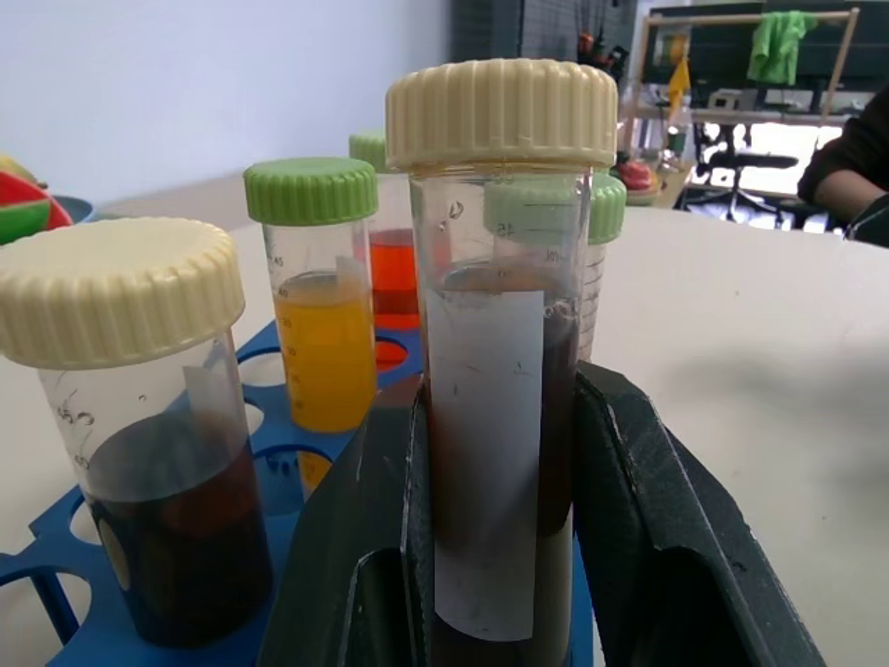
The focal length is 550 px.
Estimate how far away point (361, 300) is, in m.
0.159
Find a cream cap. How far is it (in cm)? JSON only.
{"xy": [128, 291], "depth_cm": 7.5}
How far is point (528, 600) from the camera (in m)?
0.084
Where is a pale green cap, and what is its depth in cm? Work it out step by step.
Pixel: (303, 191)
Endpoints: (246, 196), (375, 187)
Span in the image = sqrt((375 - 246)^2 + (196 - 187)^2) = 129 px
Real span: about 3.3 cm
Distance = focal length * real span / span in the image = 550 * 3.3 / 129 = 14.1 cm
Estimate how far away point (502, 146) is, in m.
0.068
